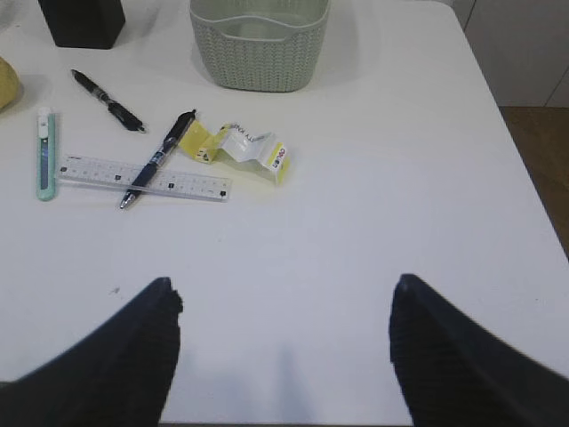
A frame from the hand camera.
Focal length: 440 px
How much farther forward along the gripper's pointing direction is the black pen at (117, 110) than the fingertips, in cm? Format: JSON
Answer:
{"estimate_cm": 38.7}
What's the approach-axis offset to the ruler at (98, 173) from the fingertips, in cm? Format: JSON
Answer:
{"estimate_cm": 29.5}
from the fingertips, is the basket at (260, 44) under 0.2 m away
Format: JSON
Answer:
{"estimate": false}
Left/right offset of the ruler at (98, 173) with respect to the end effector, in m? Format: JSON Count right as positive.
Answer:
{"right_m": -0.169}
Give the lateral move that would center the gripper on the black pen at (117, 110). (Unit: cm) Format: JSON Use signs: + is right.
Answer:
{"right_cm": -17.4}
